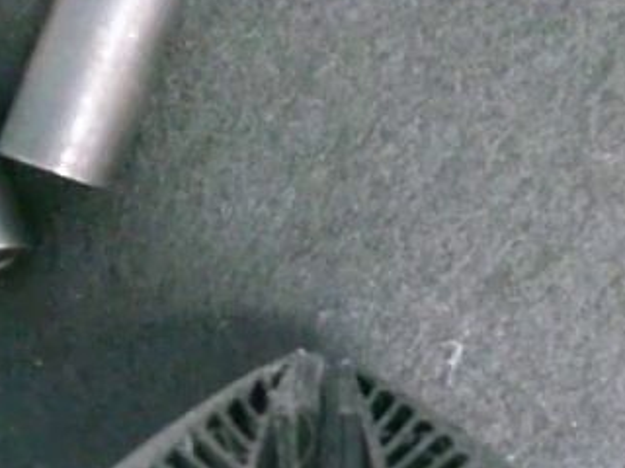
- point <252, 233> z distance from camera (centimetres): 14.3
- point <588, 180> z-depth (centimetres): 13.5
- point <57, 229> distance from viewpoint (centimetres): 14.8
- point <311, 406> range from camera (centimetres): 12.2
- point <604, 2> distance to camera (centimetres): 13.8
